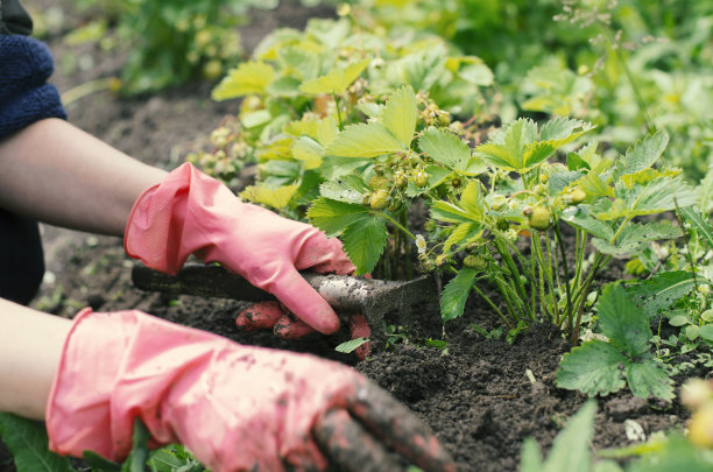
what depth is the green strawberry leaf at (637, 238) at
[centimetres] Depth: 67.7 centimetres.
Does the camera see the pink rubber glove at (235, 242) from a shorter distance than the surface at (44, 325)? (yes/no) no
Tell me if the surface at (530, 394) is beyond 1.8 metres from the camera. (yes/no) no
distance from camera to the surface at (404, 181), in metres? The depth is 0.737 metres.
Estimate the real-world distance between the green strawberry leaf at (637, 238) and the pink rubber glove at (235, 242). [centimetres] Roughly 33.5 centimetres.
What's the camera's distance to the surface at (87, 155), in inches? It's roughly 35.8 inches from the lens.
